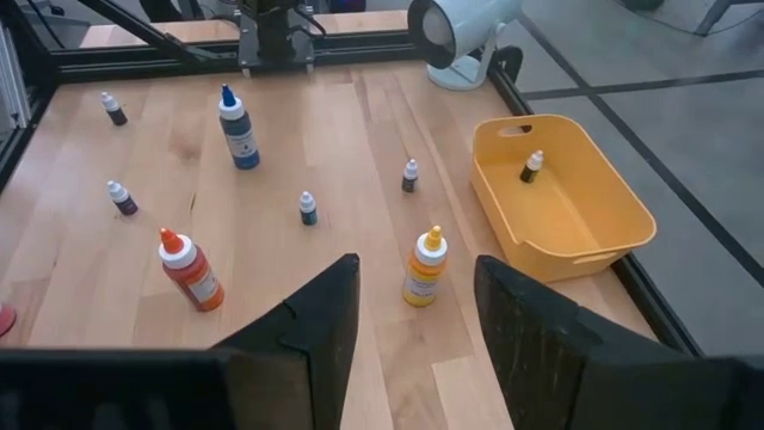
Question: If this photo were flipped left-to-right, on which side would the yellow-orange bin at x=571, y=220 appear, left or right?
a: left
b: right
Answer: a

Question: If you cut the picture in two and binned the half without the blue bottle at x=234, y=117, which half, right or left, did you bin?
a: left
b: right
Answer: b

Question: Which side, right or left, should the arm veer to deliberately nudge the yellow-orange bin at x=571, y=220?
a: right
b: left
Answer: a

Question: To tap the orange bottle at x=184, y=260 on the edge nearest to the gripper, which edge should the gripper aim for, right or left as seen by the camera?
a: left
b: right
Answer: b

